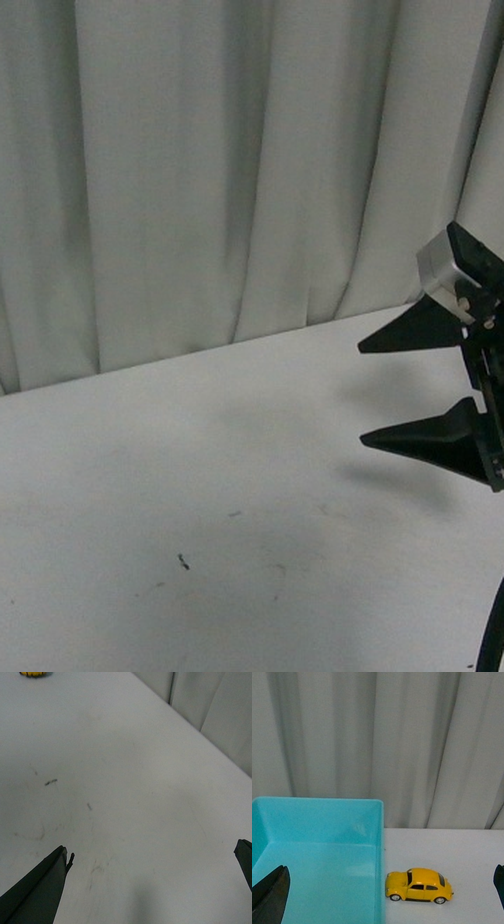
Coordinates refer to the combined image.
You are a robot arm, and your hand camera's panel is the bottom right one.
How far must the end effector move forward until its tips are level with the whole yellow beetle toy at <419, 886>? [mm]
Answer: 201
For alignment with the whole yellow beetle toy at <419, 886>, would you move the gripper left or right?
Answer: right
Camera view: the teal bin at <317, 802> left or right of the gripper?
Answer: left
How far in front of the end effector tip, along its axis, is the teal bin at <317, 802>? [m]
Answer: 0.340
